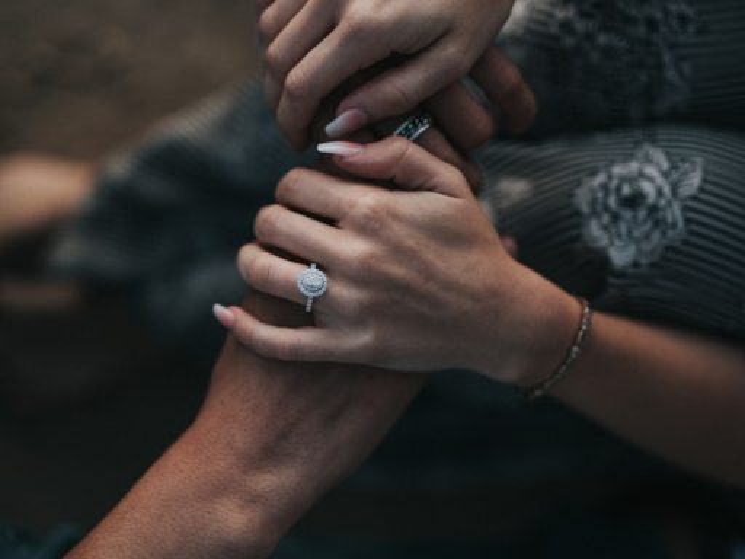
(1) Checking: how far is the beaded bracelet from my camera right now?
Solution: The image puts the beaded bracelet at a depth of 58.0 cm.
